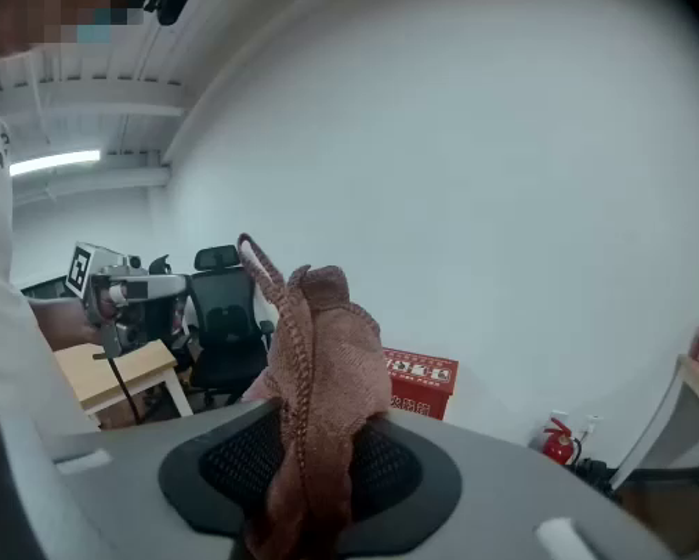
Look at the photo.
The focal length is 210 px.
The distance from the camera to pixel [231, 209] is 1375 mm.
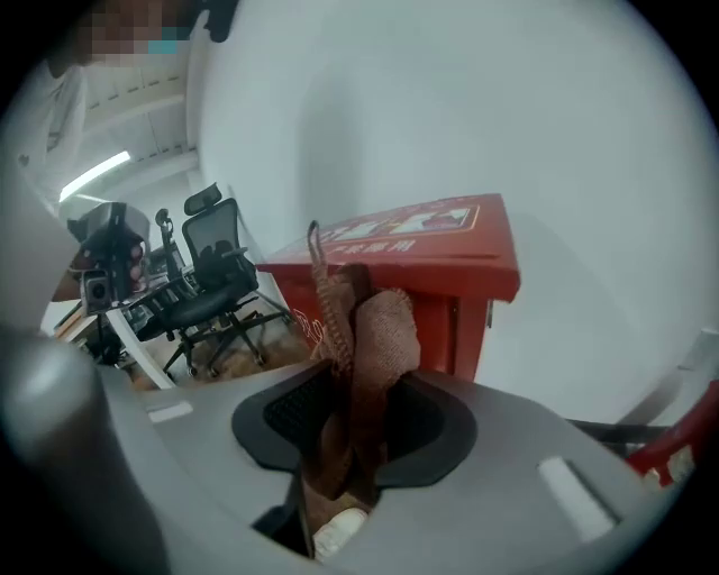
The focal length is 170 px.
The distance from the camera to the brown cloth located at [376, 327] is 85 mm.
